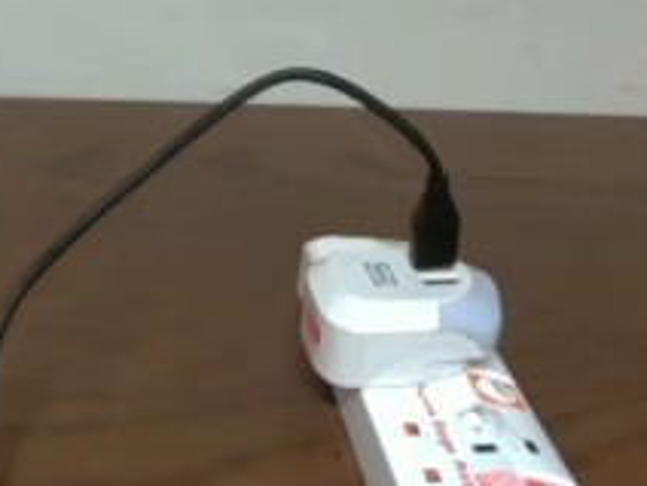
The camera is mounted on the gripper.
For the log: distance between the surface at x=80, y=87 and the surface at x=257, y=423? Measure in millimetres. Approx. 306 mm
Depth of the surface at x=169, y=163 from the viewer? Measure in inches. Approx. 21.0 in
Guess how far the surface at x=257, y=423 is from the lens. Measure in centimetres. Approx. 36.3 cm
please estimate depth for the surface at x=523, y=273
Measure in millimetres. Approx. 485 mm
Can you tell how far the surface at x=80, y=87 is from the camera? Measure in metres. Approx. 0.593 m
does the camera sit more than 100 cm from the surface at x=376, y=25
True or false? False
